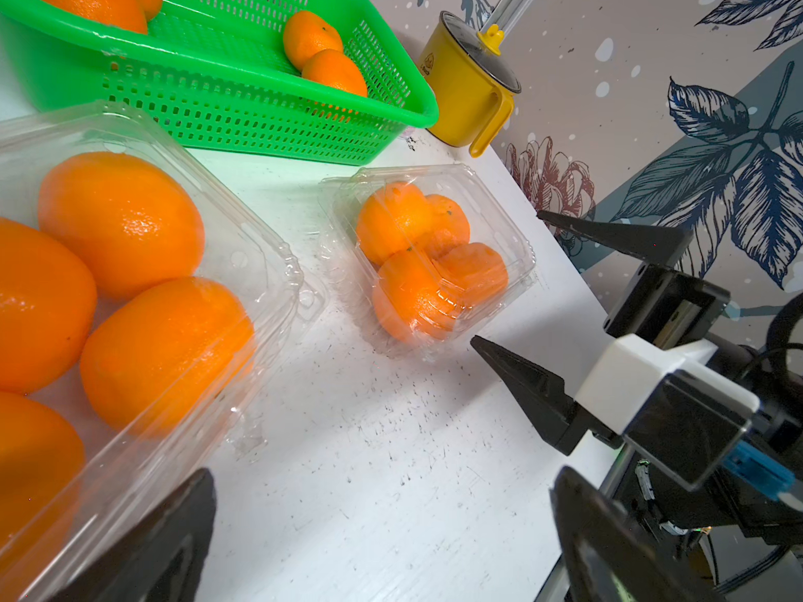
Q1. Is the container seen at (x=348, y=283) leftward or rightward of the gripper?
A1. left

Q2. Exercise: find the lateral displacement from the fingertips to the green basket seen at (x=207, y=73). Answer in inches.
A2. 4.3 inches to the left

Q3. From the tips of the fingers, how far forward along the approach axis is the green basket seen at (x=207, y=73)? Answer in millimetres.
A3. 188 millimetres

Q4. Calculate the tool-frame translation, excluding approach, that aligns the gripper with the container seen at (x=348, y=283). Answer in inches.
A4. 1.2 inches to the left and 2.1 inches down

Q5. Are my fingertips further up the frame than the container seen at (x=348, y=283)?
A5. no

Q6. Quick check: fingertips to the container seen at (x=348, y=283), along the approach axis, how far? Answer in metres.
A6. 0.222 metres

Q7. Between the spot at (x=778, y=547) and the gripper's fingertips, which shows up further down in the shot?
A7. the spot at (x=778, y=547)

